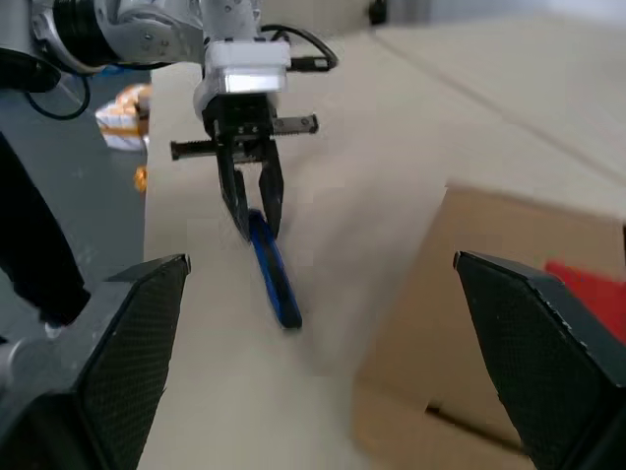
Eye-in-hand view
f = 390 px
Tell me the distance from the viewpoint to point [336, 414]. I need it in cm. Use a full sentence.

Point [336, 414] sits 19.0 cm from the camera.

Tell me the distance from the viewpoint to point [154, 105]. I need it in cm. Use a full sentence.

Point [154, 105] sits 52.7 cm from the camera.

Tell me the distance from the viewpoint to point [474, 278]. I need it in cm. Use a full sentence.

Point [474, 278] sits 9.5 cm from the camera.

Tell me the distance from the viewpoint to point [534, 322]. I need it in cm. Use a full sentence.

Point [534, 322] sits 7.1 cm from the camera.

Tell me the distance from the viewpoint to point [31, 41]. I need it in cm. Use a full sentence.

Point [31, 41] sits 28.2 cm from the camera.

